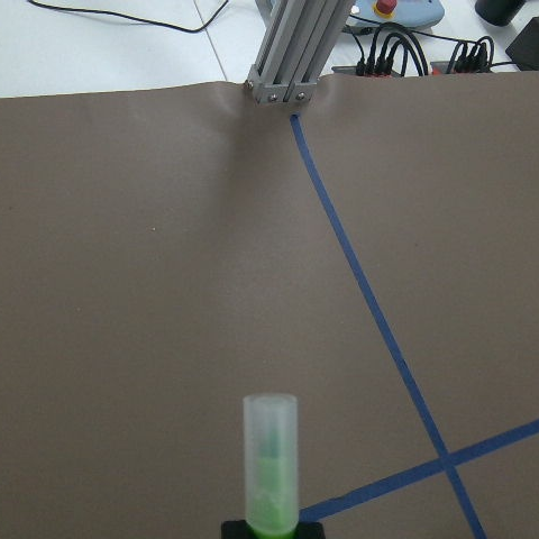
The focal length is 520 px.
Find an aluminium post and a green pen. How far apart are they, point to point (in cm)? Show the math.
Aluminium post: at (286, 55), depth ≈ 48.9 cm
Green pen: at (271, 472), depth ≈ 15.0 cm
Gap in the image plane ≈ 26.3 cm
Depth gap = 48.9 − 15.0 = 33.9 cm
Total distance = √(gap in the image plane² + depth gap²) = √(26.3² + 33.9²) = 42.9 cm
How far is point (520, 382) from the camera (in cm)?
46.2
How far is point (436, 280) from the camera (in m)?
0.491
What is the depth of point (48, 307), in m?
0.390
